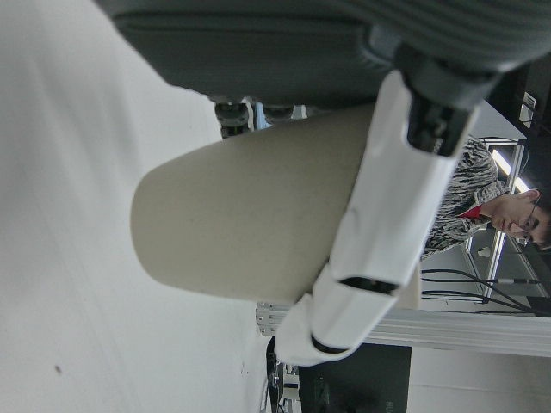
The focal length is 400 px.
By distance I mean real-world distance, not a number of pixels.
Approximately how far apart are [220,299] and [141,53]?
0.486 metres

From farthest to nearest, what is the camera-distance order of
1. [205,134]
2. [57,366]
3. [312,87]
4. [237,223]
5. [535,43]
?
[205,134]
[57,366]
[237,223]
[312,87]
[535,43]

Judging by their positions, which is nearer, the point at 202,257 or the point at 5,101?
the point at 202,257

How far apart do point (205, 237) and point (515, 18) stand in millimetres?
94

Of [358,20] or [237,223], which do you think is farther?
[237,223]

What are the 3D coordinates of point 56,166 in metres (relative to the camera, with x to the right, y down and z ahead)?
(-0.135, -0.023, 0.243)

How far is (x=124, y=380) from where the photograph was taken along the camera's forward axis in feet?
1.043

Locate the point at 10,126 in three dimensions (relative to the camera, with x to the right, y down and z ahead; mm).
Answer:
(-141, -41, 210)

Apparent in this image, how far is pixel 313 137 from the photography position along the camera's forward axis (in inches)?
4.49

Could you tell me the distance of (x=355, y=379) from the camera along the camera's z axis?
1.162 metres

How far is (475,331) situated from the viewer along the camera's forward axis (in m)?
0.641

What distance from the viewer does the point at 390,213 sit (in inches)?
3.19

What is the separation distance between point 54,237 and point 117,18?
20.0 centimetres

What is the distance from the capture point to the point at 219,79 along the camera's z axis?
0.315ft

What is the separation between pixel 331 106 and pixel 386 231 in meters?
0.043

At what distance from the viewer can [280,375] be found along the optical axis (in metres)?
0.922

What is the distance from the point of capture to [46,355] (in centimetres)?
23.7

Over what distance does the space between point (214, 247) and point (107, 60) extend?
9.04 inches

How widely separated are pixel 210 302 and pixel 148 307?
0.160 metres

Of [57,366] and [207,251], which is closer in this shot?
[207,251]

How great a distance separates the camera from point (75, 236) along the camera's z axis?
0.260 meters

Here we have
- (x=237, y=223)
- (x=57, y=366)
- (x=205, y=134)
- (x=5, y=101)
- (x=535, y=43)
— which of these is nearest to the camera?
(x=535, y=43)

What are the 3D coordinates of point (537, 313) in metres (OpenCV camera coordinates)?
(0.458, 0.191, 0.696)
